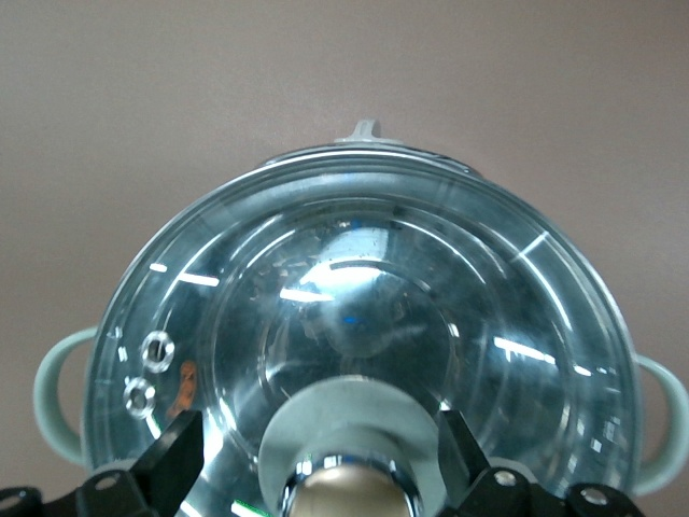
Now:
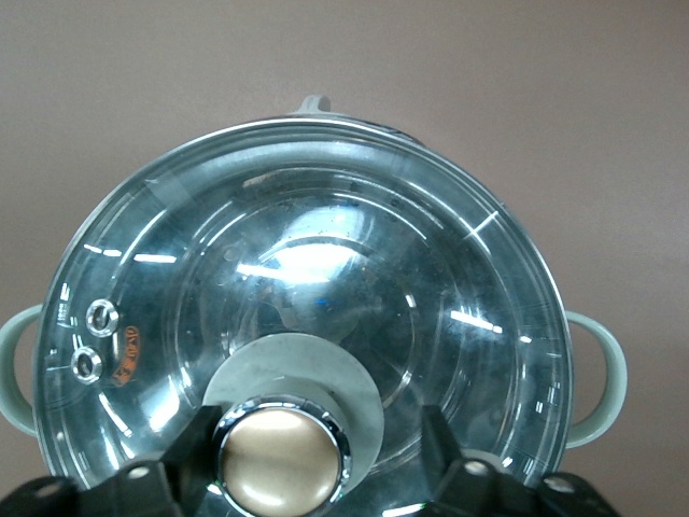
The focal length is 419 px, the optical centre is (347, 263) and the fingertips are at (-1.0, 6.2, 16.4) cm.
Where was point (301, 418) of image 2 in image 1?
[369, 472]
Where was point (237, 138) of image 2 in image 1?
[287, 171]
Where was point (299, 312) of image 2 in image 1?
[336, 335]
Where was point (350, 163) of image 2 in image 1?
[395, 191]
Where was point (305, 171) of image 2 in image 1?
[349, 199]
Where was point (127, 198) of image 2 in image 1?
[181, 229]
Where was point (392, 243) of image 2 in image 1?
[434, 267]
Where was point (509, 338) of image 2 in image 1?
[561, 368]
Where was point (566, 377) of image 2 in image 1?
[633, 413]
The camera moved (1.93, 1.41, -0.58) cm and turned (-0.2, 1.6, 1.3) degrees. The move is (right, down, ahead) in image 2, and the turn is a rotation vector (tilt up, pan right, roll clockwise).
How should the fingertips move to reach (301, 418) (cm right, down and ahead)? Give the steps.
Same point in image 1: (369, 472)
Lens distortion: small
Corrected for the turn = (369, 472) rotated by (0.2, -1.6, -1.3) degrees = (362, 470)
Parallax in x = 362 - 301 = 61 px
Pixels from centre = 362 - 347 = 15 px
Depth = (focal length * move right - pixels from centre * move ahead) / parallax = (419 * 1.93 - 15 * (-0.58)) / 61 = (808.67 - (-8.7)) / 61 = 817.37 / 61 = 13.4 cm
Right of the camera = (x - centre x) * depth / focal length = (301 - 347) * 13.4 / 419 = -1.5 cm
Down from the camera = (y - centre y) * depth / focal length = (418 - 263) * 13.4 / 419 = 5.0 cm
Offset = (right, down, depth) - fingertips = (-1.5, 5.0, 13.4) - (-1.0, 6.2, 16.4) = (-0.5, -1.2, -3.0) cm
Between the fingers? maybe
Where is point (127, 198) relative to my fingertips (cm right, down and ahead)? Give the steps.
Same point in image 1: (181, 229)
Lens distortion: small
Corrected for the turn = (181, 229) rotated by (0.2, -1.6, -1.3) degrees = (167, 231)
Parallax in x = 167 - 127 = 40 px
Pixels from centre = 167 - 347 = -180 px
Depth = (focal length * move right - pixels from centre * move ahead) / parallax = (419 * 1.93 - (-180) * (-0.58)) / 40 = (808.67 - 104.4) / 40 = 704.27 / 40 = 17.6 cm
Right of the camera = (x - centre x) * depth / focal length = (127 - 347) * 17.6 / 419 = -9.2 cm
Down from the camera = (y - centre y) * depth / focal length = (198 - 263) * 17.6 / 419 = -2.7 cm
Offset = (right, down, depth) - fingertips = (-9.2, -2.7, 17.6) - (-1.0, 6.2, 16.4) = (-8.2, -8.9, 1.2) cm
Between the fingers? no
